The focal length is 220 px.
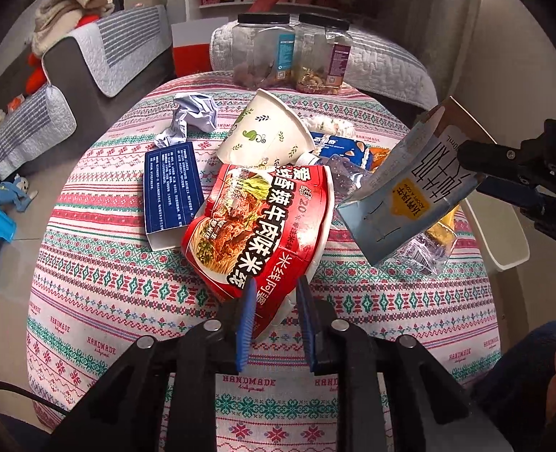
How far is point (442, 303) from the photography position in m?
0.178

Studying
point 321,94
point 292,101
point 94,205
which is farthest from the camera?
point 321,94

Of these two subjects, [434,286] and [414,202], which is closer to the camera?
[414,202]

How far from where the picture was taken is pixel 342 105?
1.092 feet

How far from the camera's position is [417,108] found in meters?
0.435

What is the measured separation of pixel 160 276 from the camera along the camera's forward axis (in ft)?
0.590

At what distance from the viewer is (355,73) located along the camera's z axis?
40.0cm

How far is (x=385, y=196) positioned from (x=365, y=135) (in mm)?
226

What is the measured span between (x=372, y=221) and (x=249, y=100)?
0.313 m

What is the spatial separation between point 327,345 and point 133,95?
102.4 cm

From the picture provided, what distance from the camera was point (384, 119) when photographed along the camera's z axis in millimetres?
343

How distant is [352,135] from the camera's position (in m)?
0.294

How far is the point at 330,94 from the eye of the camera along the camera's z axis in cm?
38.0

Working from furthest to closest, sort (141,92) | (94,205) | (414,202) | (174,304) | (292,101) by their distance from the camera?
(141,92)
(292,101)
(94,205)
(174,304)
(414,202)

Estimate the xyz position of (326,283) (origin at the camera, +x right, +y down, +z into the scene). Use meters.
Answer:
(0.042, 0.051, 0.188)

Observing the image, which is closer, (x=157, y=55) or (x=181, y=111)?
(x=181, y=111)

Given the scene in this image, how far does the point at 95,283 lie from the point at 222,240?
16.3cm

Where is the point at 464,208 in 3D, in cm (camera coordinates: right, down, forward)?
(28.8, -2.9, 25.3)

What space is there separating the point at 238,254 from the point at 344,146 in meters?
0.188

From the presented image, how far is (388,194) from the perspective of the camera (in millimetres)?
132

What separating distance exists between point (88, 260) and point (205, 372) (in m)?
0.223

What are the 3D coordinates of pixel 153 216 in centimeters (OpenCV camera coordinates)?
(-10.7, -0.8, 17.0)

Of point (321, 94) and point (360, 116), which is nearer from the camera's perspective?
point (360, 116)
